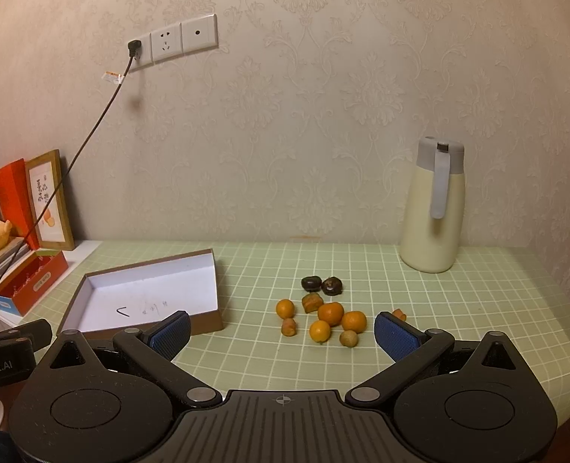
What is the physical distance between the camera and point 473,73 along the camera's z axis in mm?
453

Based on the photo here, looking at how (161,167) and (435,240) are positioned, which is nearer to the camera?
(435,240)

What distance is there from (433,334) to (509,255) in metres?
0.714

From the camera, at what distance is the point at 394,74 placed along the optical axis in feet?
1.637

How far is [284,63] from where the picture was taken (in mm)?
527

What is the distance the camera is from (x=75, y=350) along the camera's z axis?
67mm

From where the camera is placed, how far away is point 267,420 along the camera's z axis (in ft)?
0.156

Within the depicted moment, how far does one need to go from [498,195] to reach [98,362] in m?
0.793

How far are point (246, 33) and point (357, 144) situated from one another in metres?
0.356

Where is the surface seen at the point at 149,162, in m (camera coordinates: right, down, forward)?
(-0.359, -0.188, 0.672)

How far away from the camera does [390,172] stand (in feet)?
1.963

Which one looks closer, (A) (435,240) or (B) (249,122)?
(A) (435,240)

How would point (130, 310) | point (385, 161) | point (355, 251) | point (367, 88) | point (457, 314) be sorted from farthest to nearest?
point (355, 251) > point (385, 161) > point (367, 88) > point (130, 310) > point (457, 314)

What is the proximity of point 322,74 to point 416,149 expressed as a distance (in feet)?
0.864

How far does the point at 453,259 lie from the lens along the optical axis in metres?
0.526

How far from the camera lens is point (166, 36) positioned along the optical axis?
0.509 meters

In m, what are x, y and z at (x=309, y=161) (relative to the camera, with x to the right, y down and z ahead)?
(0.056, -0.157, 0.618)

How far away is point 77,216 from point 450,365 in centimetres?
107.0

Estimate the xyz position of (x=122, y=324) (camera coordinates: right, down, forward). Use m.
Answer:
(-0.309, 0.174, 0.448)

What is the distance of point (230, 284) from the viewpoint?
21.97 inches

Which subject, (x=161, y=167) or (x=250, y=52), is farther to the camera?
(x=161, y=167)

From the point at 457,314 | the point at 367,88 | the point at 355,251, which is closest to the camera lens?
the point at 457,314

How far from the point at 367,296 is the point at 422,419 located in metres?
0.476
